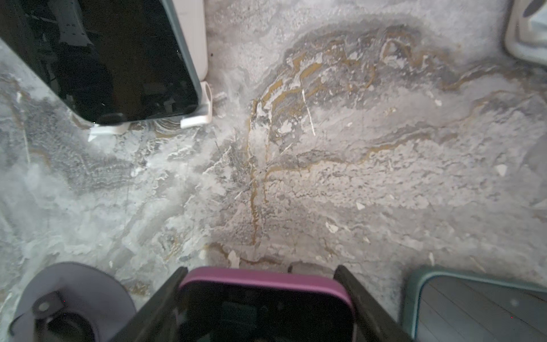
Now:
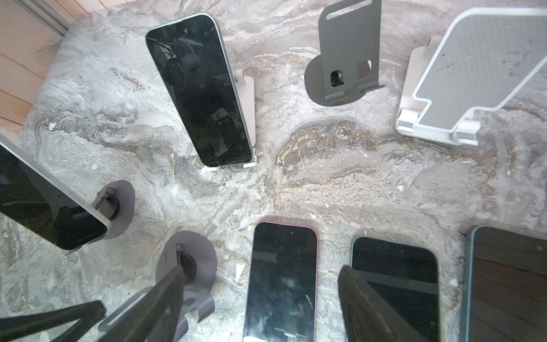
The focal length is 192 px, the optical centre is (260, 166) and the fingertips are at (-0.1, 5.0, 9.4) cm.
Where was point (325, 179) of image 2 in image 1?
[357, 153]
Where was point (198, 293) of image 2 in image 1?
out of view
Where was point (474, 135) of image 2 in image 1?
out of view
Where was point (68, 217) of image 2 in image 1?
out of view
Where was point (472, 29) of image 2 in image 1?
out of view
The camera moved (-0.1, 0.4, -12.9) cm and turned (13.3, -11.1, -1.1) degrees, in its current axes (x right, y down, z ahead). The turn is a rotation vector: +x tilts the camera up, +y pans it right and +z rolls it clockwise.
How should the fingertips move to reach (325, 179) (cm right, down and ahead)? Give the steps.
In image 1: (357, 153)
Lens distortion: small
Without the rotation = (357, 153) rotated by (-13.3, 11.1, 1.1) degrees = (411, 202)
Parallax in x = 411 − 325 = 86 px
Pixels from centre = 411 − 260 = 151 px
Depth = (focal length × move right − pixels from centre × move ahead) / parallax = (192 × (-0.1) − 151 × (-12.9)) / 86 = (-19.2 − (-1947.9)) / 86 = 1928.7 / 86 = 22.4 cm
Right of the camera = (x − centre x) × depth / focal length = (325 − 260) × 22.4 / 192 = 7.6 cm
Down from the camera = (y − centre y) × depth / focal length = (179 − 166) × 22.4 / 192 = 1.5 cm
From the fingertips = (right, down, depth) − fingertips = (7.6, 1.5, 22.4) − (-0.1, 5.0, 9.4) = (7.7, -3.5, 13.0) cm
Would closing now pinch that exact spot? no
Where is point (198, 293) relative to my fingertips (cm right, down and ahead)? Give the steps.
In image 1: out of view, so can't triangulate
Depth ≈ 20.8 cm
Right of the camera ≈ -6.7 cm
Down from the camera ≈ 12.9 cm
From the fingertips = (right, down, depth) − fingertips = (-6.7, 12.9, 20.8) − (-0.1, 5.0, 9.4) = (-6.6, 7.9, 11.4) cm
Would closing now pinch that exact spot? no
